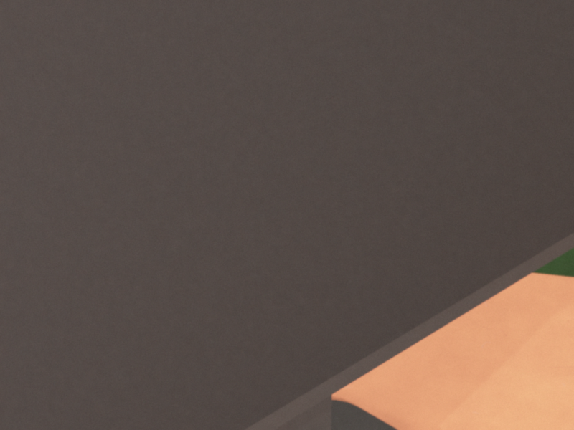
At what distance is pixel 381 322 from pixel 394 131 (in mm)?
104

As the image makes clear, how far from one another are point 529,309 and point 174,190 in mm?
436

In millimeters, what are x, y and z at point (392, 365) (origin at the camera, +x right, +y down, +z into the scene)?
(64, 92, 958)

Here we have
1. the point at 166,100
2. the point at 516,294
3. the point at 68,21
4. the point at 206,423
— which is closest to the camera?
the point at 68,21

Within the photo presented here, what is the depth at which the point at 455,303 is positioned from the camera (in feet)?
2.686

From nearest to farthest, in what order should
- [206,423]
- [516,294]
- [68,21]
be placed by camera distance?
1. [68,21]
2. [206,423]
3. [516,294]

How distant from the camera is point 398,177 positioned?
29.15 inches

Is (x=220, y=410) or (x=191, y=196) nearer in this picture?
(x=191, y=196)

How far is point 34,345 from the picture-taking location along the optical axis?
1.989 feet

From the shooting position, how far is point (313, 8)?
25.73 inches

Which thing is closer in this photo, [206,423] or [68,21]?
[68,21]

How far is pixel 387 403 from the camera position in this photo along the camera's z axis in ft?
3.031

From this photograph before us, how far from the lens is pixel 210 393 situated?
69.6cm

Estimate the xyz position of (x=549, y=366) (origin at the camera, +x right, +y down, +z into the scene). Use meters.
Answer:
(0.160, 0.092, 0.957)

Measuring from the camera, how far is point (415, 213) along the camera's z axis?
0.762 metres

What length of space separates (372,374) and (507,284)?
13.4cm

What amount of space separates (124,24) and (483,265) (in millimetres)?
309

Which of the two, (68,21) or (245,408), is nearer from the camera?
(68,21)

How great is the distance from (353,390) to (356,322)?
18.5 centimetres

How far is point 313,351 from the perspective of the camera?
741mm

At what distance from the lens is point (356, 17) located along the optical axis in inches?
26.61

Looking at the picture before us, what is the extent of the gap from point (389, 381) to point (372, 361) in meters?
0.165

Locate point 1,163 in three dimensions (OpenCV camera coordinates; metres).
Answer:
(-0.102, -0.018, 0.561)
